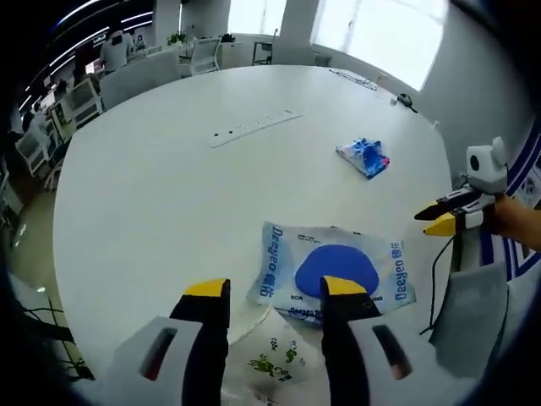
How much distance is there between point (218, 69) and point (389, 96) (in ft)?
7.053

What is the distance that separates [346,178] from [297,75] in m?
0.776

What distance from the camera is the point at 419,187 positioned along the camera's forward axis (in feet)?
1.238

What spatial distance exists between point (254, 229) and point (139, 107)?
1.999 ft

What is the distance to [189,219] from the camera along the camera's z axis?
0.771 ft

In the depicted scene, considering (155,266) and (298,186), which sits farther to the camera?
(298,186)

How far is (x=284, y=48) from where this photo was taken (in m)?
1.123

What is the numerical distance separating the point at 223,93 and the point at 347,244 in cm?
57.9

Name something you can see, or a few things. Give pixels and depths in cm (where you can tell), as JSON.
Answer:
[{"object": "paper cup", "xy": [275, 360]}, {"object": "white socket strip", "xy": [252, 128], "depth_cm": 38.7}, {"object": "round white table", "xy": [169, 194], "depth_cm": 25.3}, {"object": "flat white-and-blue wipes pack", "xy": [336, 272]}, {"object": "small blue tissue pack", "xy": [364, 156], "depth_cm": 36.7}]

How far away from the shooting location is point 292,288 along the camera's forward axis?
188mm

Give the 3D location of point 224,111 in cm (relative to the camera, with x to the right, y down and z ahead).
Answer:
(-13.9, -24.4, 42.7)

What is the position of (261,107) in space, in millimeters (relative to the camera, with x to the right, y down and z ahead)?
(-40, -268, 462)

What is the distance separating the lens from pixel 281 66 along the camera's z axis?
0.901 metres

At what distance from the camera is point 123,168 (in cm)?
26.7

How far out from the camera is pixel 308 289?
187 mm

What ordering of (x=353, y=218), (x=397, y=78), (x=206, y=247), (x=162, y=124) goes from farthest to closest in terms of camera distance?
(x=397, y=78) → (x=162, y=124) → (x=353, y=218) → (x=206, y=247)

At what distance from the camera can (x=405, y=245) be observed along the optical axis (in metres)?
0.261
